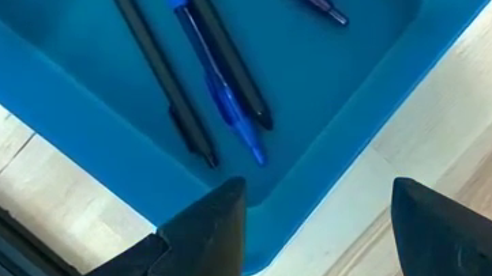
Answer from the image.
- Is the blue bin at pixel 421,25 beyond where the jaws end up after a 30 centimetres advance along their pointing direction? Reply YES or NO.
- NO
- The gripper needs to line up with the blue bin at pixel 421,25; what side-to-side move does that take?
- right by 2.6 inches
